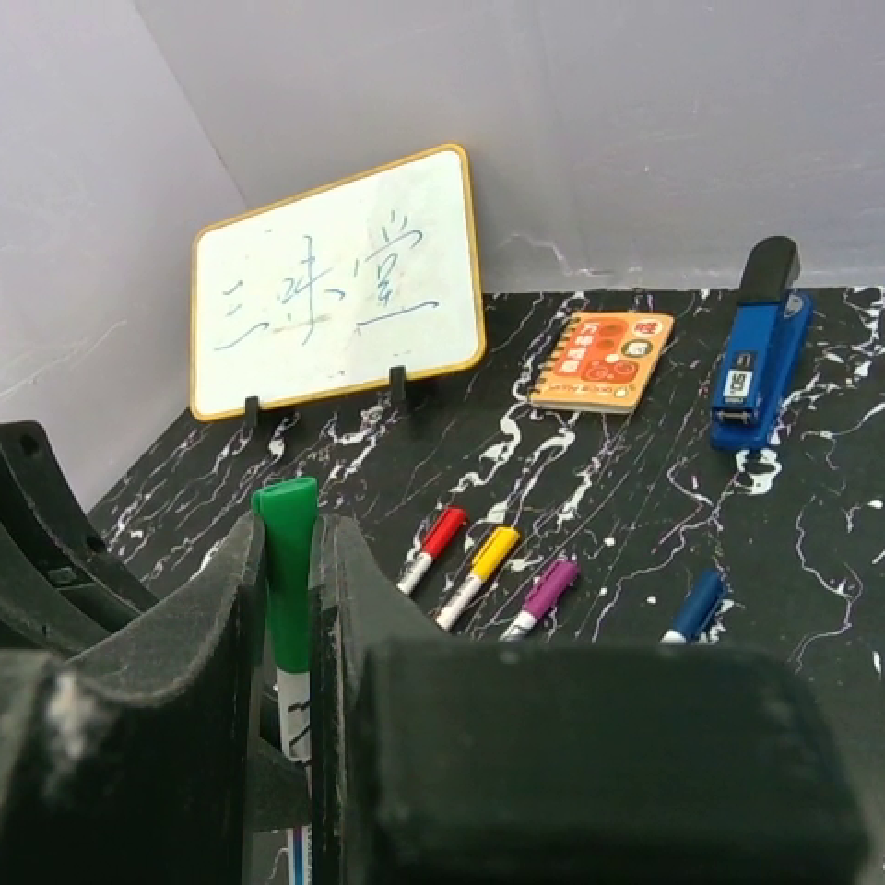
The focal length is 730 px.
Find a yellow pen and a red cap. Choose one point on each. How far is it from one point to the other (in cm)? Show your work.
Yellow pen: pixel (504, 539), depth: about 46.1 cm
Red cap: pixel (450, 520), depth: about 49.2 cm
Difference across the image: about 3.0 cm
Depth difference = 49.2 - 46.1 = 3.1 cm
Straight-line distance = sqrt(difference across the image^2 + depth difference^2) = sqrt(3.0^2 + 3.1^2) = 4.3 cm
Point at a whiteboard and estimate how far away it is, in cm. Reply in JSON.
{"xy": [347, 281], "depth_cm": 66.2}
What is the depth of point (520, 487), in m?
0.50
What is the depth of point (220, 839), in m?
0.07
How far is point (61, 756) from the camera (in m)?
0.04
